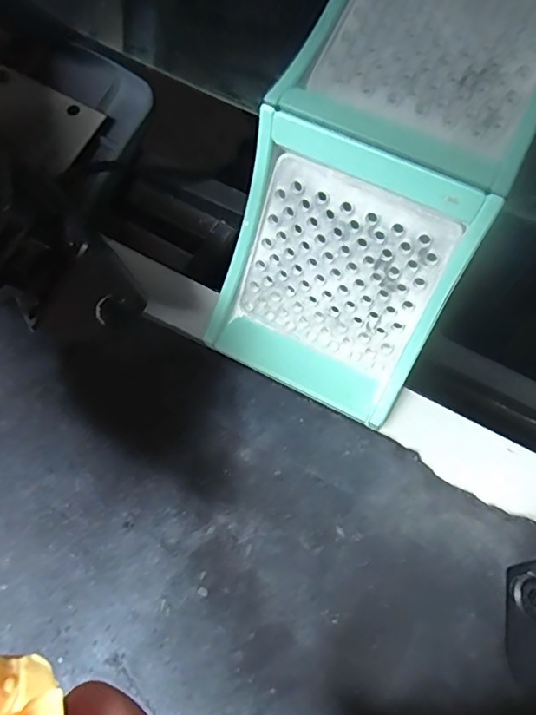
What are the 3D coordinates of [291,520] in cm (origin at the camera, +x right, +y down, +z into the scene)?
(0.9, 5.8, 18.5)

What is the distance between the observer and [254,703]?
0.552ft

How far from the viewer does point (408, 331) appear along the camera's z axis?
7.12 inches

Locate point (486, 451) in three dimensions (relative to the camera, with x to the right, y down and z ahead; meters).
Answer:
(0.081, 0.035, 0.191)

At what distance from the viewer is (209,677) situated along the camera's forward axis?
17.1 cm

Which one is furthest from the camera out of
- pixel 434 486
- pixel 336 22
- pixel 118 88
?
pixel 118 88

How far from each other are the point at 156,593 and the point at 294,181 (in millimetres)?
148

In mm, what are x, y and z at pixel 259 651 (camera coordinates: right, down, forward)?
(-3, 98, 173)

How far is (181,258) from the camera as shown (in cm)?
35.2

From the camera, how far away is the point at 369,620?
174 mm

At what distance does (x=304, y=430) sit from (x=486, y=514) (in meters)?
0.070

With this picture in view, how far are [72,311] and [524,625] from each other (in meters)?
0.156

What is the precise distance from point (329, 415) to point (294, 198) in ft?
0.260

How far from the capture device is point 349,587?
17.7 centimetres

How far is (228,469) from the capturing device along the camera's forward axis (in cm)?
19.1

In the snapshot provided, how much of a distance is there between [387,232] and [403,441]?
0.078 m

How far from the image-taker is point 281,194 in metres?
0.175

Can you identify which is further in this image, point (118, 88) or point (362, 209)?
point (118, 88)

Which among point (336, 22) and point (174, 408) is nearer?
point (336, 22)

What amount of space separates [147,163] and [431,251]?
0.248 meters

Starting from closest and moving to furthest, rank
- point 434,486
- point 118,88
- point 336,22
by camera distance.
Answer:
1. point 336,22
2. point 434,486
3. point 118,88

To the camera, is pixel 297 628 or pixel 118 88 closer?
pixel 297 628

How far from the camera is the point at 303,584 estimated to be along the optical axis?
178mm
